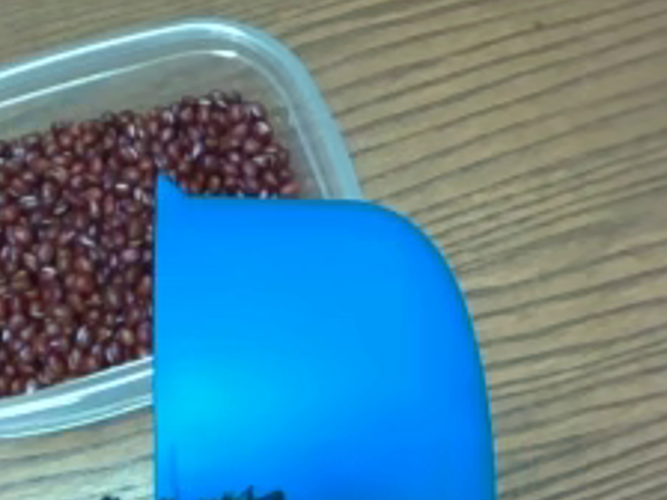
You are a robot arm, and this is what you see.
<question>Camera-wise, the spot at pixel column 25, row 311 or the spot at pixel column 665, row 248, which is closer?</question>
<answer>the spot at pixel column 25, row 311</answer>
<question>Out of the spot at pixel column 174, row 31 and the spot at pixel column 608, row 412, which is closer in?</question>
<answer>the spot at pixel column 174, row 31</answer>
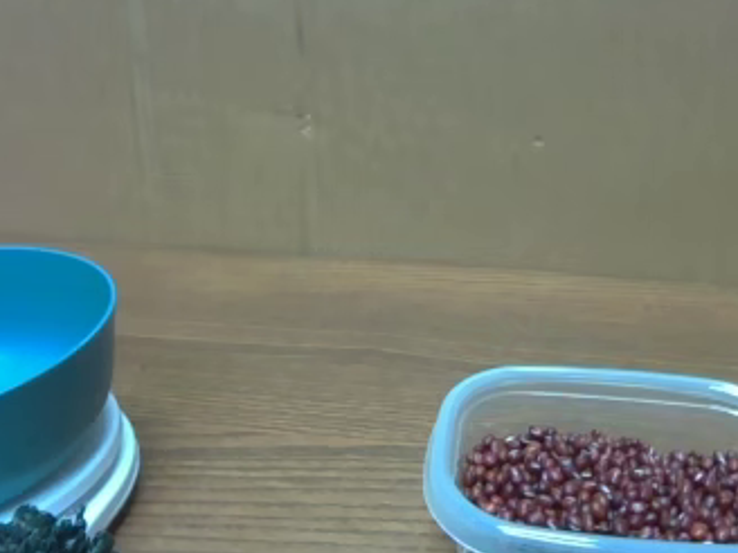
<question>Camera-wise, the spot at pixel column 61, row 1 or the spot at pixel column 412, row 363, which is closer?</question>
<answer>the spot at pixel column 412, row 363</answer>
<question>Out of the spot at pixel column 439, row 34 and the spot at pixel column 12, row 374, which is closer in?</question>
<answer>the spot at pixel column 12, row 374</answer>
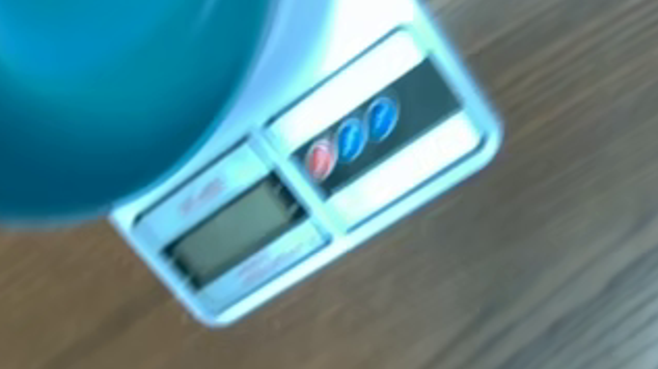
<question>Camera-wise, the spot at pixel column 565, row 1 or the spot at pixel column 239, row 338, which is closer?</question>
<answer>the spot at pixel column 565, row 1</answer>
<question>Out of the spot at pixel column 138, row 253 and the spot at pixel column 654, row 181, which is closer in?</question>
<answer>the spot at pixel column 654, row 181</answer>
